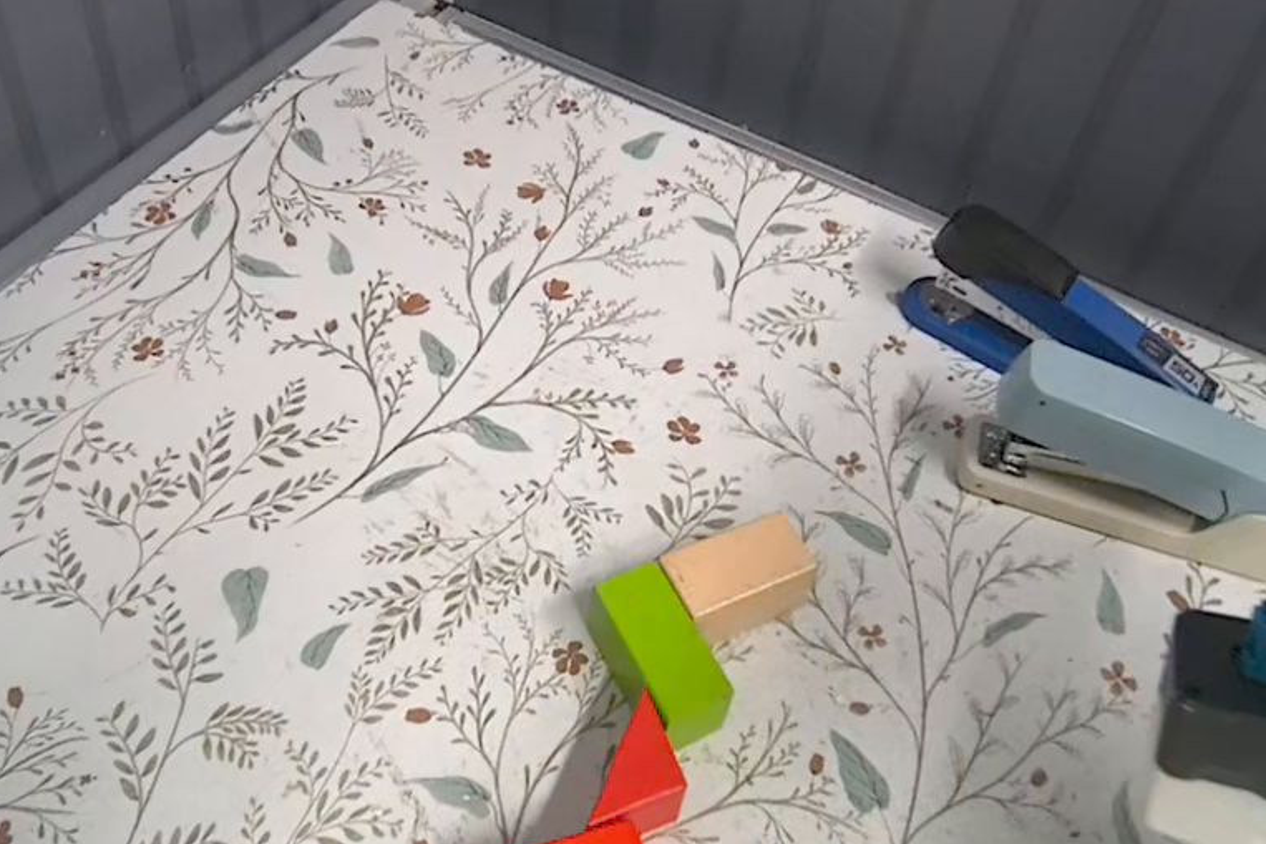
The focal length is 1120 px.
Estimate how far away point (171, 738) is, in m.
0.413
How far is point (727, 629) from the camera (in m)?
0.451
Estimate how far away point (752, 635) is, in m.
0.461
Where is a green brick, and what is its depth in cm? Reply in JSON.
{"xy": [636, 611], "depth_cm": 43.0}
